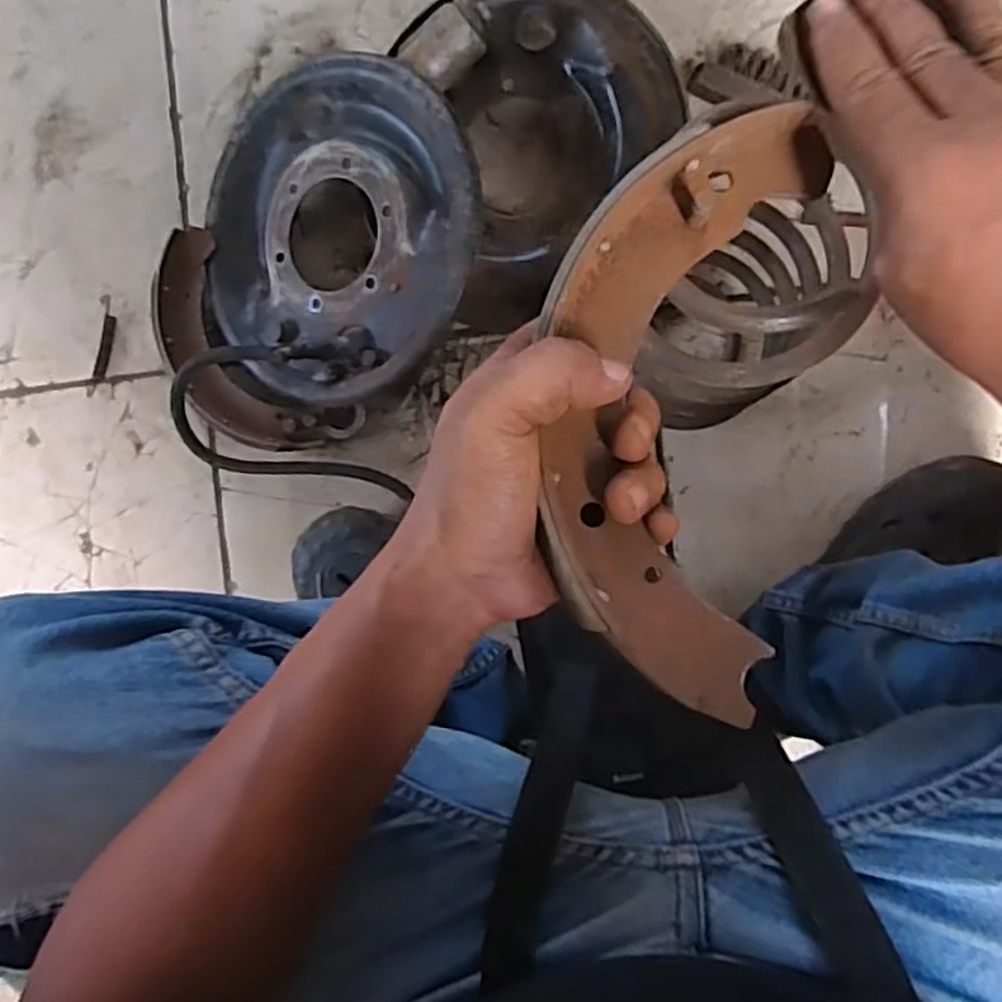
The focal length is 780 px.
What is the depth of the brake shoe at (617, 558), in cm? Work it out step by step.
Edge pixels: (780, 103), (698, 712)
True size across the view ≈ 22.4 cm
Size in pixels = √((780 - 698)² + (712 - 103)²) = 614 px
Depth = focal length · true size / size in pixels = 780 · 22.4 / 614 = 28.5 cm
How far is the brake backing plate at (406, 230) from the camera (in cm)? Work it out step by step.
Edge pixels: (344, 52), (344, 408)
True size across the view ≈ 29.4 cm
Size in pixels = 408 - 52 = 356 px
Depth = focal length · true size / size in pixels = 780 · 29.4 / 356 = 64.4 cm
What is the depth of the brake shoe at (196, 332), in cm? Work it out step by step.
Edge pixels: (170, 234), (351, 438)
True size across the view ≈ 25.0 cm
Size in pixels = √((351 - 170)² + (438 - 234)²) = 273 px
Depth = focal length · true size / size in pixels = 780 · 25.0 / 273 = 71.4 cm
